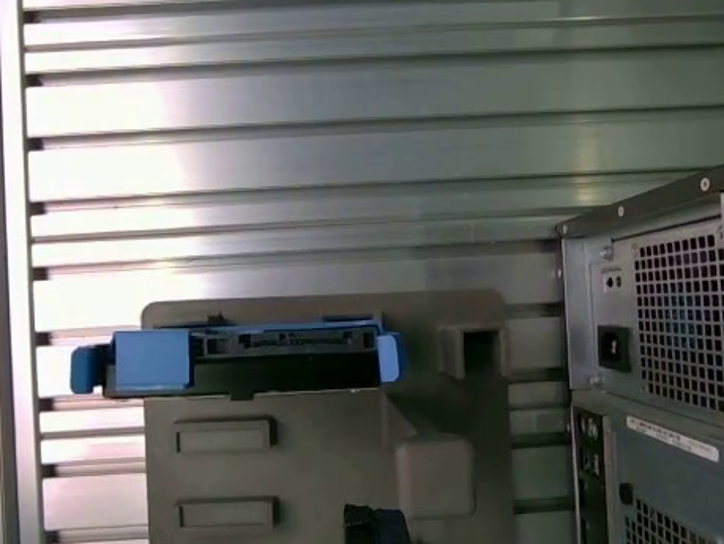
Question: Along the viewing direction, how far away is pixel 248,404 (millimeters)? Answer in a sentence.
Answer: Looking through the camera, pixel 248,404 is about 365 millimeters away.

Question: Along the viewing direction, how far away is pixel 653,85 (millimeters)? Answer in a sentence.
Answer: Looking through the camera, pixel 653,85 is about 402 millimeters away.

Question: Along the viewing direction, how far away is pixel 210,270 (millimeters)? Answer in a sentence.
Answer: Looking through the camera, pixel 210,270 is about 377 millimeters away.

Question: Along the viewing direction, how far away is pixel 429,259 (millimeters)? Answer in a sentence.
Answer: Looking through the camera, pixel 429,259 is about 386 millimeters away.

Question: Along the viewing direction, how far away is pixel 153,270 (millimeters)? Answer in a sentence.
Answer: Looking through the camera, pixel 153,270 is about 375 millimeters away.

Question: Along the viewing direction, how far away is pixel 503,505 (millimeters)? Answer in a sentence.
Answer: Looking through the camera, pixel 503,505 is about 373 millimeters away.

